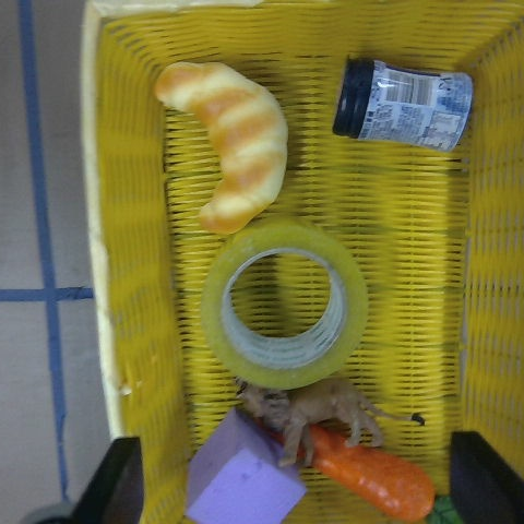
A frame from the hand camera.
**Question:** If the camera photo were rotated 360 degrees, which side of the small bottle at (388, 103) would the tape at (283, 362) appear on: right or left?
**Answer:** left

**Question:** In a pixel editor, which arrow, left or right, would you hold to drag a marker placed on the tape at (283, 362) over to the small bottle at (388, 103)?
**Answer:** right

